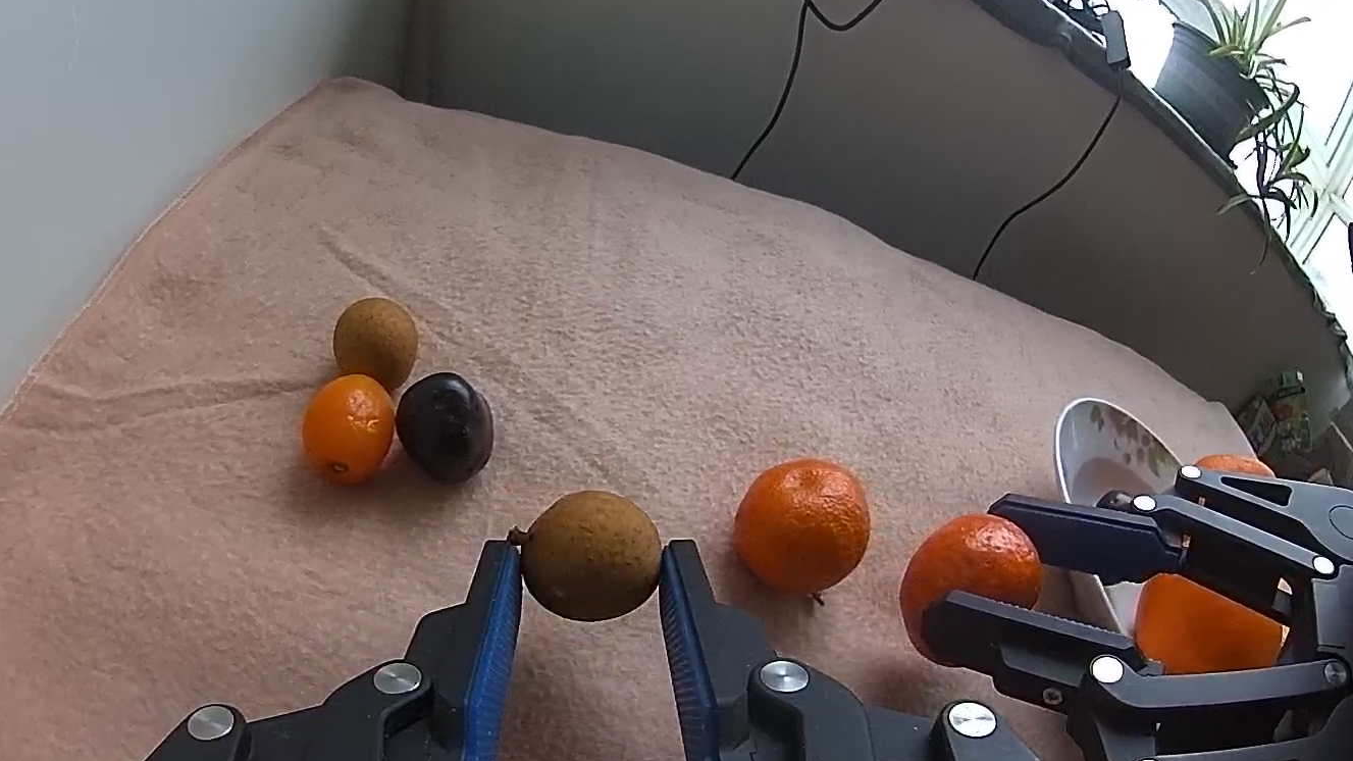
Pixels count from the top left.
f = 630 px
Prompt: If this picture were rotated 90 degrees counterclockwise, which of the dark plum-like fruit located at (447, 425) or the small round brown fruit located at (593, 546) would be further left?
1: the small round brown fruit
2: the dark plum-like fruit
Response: 2

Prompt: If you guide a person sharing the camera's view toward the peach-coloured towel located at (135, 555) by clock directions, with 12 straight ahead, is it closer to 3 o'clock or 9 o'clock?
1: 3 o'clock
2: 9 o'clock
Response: 2

